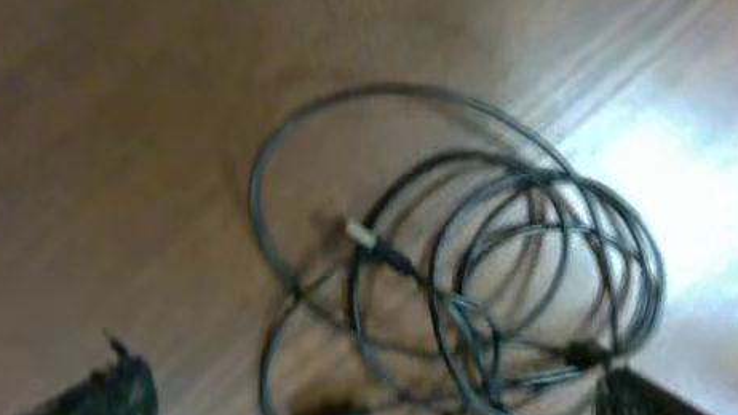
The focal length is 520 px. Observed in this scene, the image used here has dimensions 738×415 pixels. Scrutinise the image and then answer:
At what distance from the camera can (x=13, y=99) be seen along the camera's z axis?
0.173 m

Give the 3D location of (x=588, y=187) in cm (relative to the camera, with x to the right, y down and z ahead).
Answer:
(10.1, -0.9, 23.5)

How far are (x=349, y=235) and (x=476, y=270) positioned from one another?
6.1cm

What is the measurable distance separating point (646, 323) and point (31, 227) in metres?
0.269

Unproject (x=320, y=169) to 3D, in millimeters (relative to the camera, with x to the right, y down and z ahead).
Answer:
(-19, -15, 203)

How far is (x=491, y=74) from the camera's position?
0.707 feet

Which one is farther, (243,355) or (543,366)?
(543,366)

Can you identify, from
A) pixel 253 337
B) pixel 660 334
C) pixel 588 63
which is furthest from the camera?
pixel 660 334

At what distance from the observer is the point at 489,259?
22.8cm

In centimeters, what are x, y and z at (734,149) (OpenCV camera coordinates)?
(18.7, -3.0, 25.6)

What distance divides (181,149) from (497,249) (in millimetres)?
137

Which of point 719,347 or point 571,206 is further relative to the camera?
point 719,347

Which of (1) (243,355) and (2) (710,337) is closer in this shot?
(1) (243,355)

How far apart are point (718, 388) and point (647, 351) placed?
0.060 m

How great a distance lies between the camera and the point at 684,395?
273 mm

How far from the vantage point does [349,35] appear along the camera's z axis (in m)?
0.198

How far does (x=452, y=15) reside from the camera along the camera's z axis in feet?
0.681

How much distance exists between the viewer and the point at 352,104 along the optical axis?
202mm

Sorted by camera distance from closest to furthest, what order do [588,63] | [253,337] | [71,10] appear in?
[71,10], [253,337], [588,63]

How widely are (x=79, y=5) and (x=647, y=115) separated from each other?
238mm

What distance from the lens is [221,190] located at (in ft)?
0.639

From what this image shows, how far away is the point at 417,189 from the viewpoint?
215 mm
